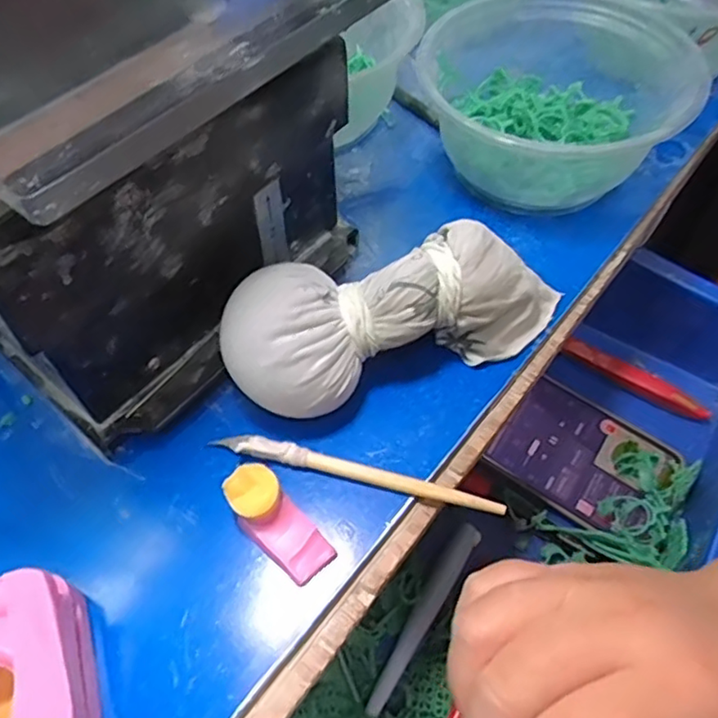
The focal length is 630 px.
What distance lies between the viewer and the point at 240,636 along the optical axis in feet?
0.739

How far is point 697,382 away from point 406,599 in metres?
0.253

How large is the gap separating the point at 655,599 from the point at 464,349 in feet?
0.418

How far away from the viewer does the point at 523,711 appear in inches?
6.70

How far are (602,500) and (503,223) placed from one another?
185 millimetres

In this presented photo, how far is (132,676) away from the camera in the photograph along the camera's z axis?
21.7 cm

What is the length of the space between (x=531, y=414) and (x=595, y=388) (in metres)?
0.061

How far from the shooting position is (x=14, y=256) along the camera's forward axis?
176 mm

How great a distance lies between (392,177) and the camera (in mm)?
355

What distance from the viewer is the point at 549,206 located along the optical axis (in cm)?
32.2

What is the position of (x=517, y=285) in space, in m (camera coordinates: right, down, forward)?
(0.068, -0.032, 0.273)

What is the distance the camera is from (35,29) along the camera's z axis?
0.537ft

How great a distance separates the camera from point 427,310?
0.253 meters

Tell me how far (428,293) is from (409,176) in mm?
131

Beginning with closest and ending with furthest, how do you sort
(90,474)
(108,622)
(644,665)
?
(644,665) → (108,622) → (90,474)

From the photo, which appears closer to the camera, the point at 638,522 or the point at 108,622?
the point at 108,622

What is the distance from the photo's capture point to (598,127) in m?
0.334

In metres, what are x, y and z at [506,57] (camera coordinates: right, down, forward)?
(0.085, -0.175, 0.367)

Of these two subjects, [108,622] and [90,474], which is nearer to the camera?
[108,622]

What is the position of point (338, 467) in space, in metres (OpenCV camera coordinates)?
(-0.008, 0.043, 0.254)

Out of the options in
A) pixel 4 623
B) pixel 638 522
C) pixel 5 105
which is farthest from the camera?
pixel 638 522

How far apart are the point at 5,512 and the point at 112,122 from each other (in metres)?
0.179

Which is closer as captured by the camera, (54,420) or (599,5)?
(54,420)
